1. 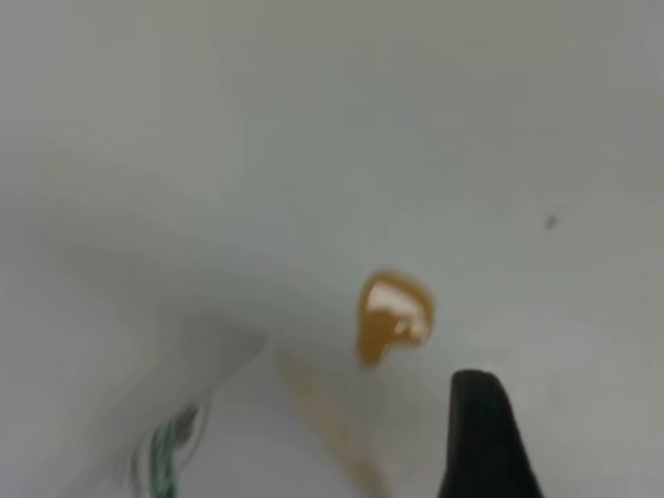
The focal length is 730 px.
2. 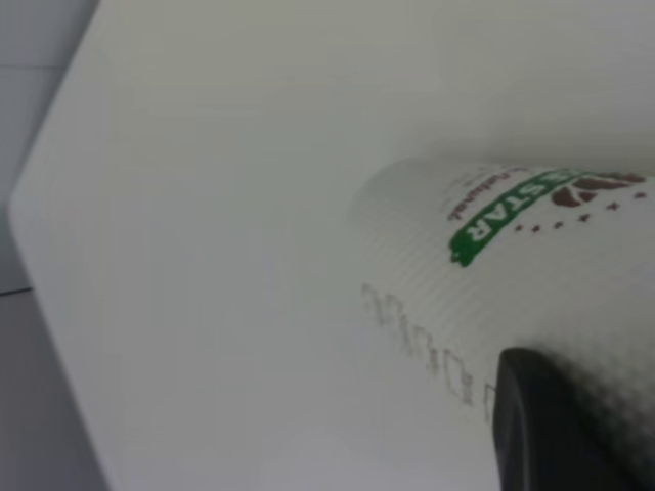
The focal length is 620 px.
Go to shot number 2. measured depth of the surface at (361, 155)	268 mm.
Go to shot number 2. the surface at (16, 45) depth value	444 mm.
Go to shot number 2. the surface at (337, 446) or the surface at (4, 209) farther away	The surface at (4, 209).
